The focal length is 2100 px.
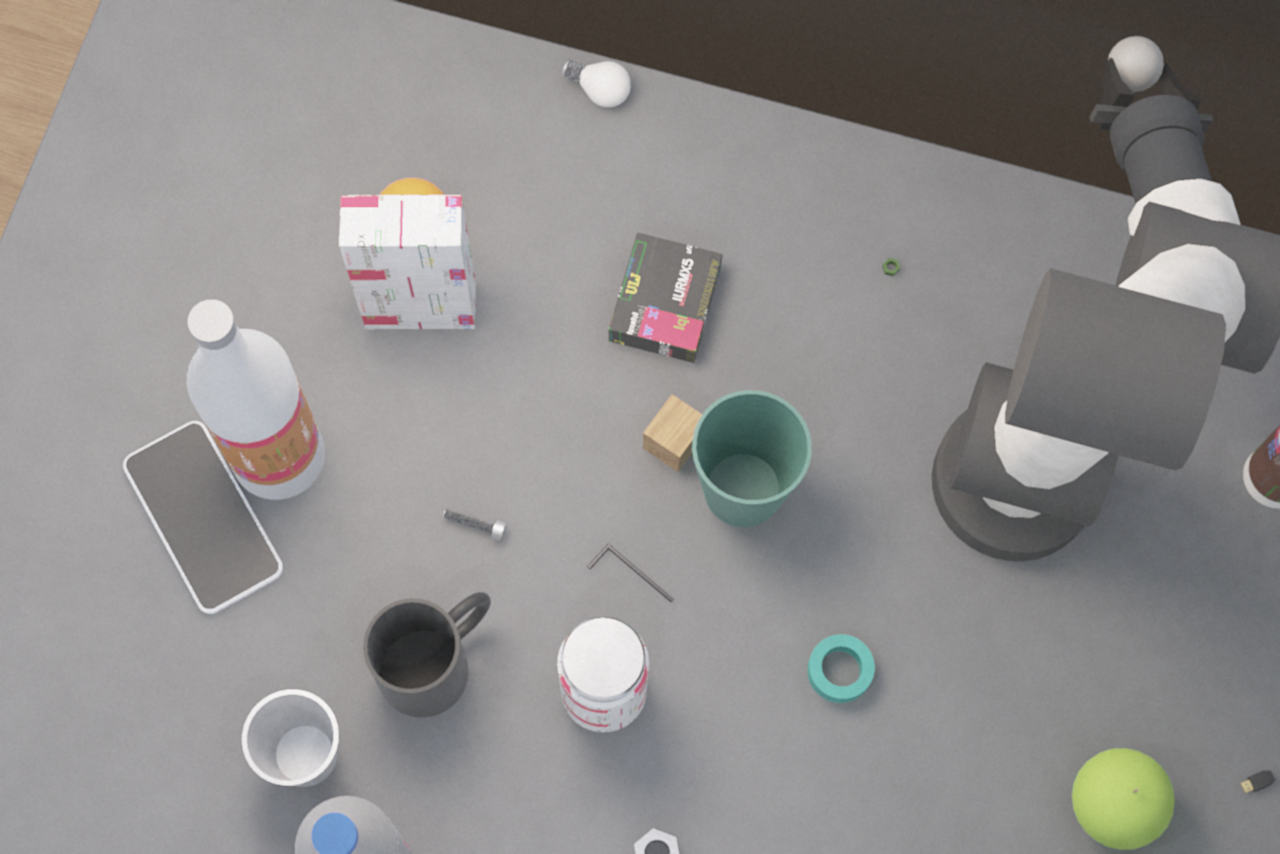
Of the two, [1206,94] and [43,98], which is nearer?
[1206,94]

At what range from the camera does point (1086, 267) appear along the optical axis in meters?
1.76

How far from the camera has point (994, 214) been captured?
1.77 metres

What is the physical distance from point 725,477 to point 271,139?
487 millimetres

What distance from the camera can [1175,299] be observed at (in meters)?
1.34

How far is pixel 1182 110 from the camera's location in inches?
62.13

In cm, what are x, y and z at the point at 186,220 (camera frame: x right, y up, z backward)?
(-38.1, 17.4, -176.2)

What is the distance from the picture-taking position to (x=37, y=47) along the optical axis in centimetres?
273.3

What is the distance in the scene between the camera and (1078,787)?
1.58 meters

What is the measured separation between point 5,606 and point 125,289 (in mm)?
280

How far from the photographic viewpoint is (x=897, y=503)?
1.69 metres

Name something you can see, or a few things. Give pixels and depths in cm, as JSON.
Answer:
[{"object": "cup", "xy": [291, 739], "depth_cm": 162.2}]

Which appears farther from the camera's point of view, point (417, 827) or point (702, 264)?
point (702, 264)

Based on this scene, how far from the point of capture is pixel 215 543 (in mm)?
1666

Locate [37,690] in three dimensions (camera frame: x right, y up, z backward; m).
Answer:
(-0.470, -0.206, -1.636)

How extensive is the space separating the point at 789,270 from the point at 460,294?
0.28 m

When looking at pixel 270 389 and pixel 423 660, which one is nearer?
pixel 270 389

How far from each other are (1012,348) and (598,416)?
13.69 inches
